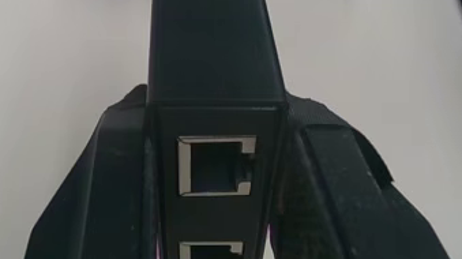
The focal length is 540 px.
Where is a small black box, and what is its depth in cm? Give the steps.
Pixel: (216, 89)
Edge pixels: (150, 115), (282, 115)
Size in the image = 282 − 150 = 132 px
Actual size ≈ 1.8 cm
Distance = focal length × actual size ÷ size in the image = 540 × 1.8 ÷ 132 = 7.4 cm
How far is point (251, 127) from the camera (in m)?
0.076
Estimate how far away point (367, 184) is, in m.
0.066
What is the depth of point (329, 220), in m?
0.063
